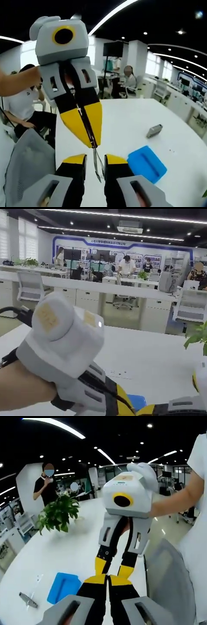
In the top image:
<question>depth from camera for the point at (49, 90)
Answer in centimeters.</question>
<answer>9.8 cm.</answer>
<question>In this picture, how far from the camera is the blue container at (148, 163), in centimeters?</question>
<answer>31.8 cm.</answer>
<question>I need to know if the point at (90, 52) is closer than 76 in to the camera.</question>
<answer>No.</answer>
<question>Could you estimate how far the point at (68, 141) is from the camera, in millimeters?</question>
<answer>389 mm.</answer>
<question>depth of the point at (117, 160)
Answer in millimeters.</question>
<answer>81 mm.</answer>
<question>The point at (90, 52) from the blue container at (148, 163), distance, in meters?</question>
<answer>4.791 m.</answer>
